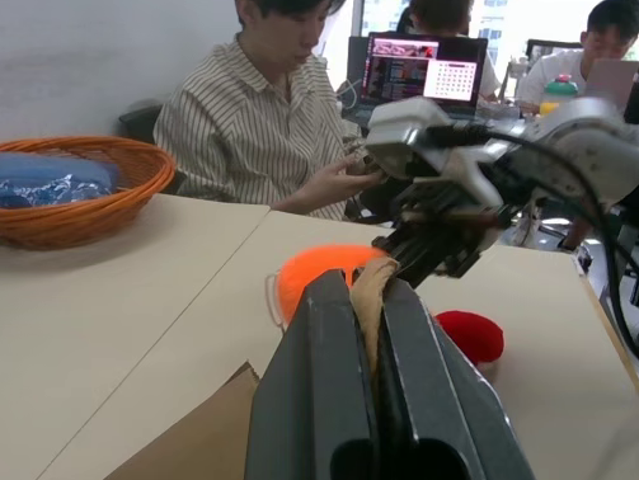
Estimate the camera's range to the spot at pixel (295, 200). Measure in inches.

Looks like 36.0 in.

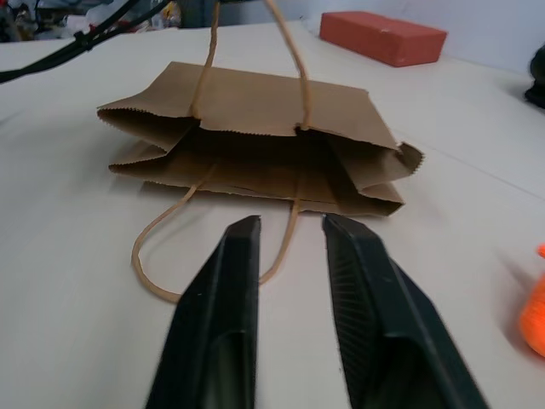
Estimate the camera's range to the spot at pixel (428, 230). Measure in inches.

Looks like 9.2 in.

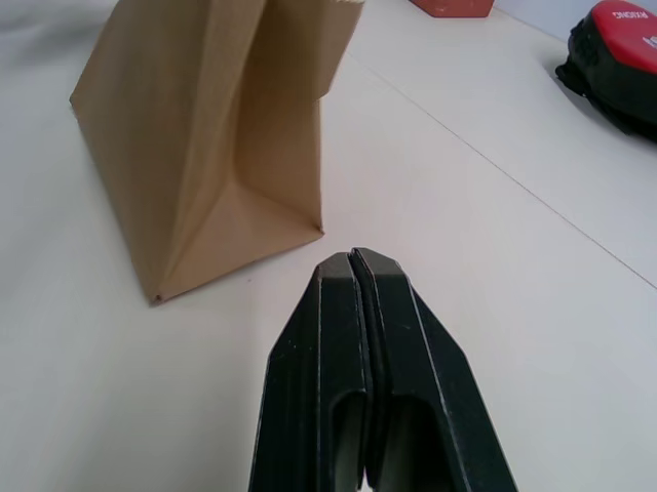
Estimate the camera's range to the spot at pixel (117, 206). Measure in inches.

Looks like 8.2 in.

